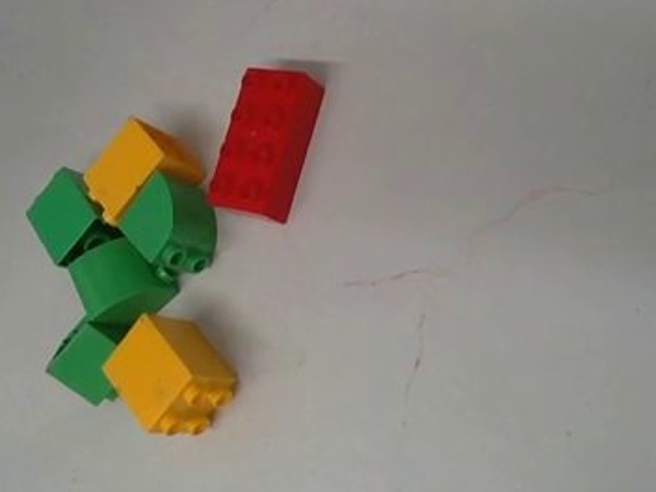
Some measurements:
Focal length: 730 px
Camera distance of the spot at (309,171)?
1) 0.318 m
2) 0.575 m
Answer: 1)
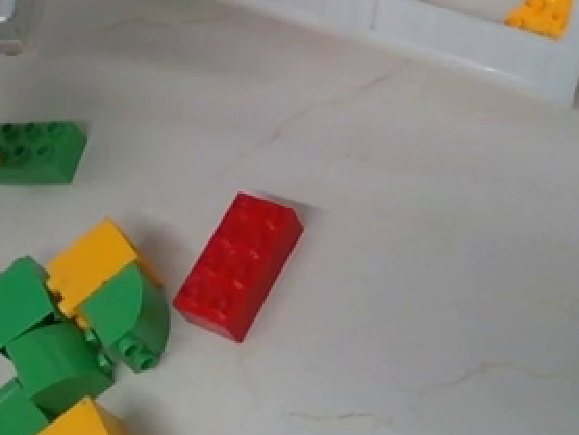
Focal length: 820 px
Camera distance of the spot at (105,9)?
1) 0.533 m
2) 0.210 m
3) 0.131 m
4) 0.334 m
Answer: 1)
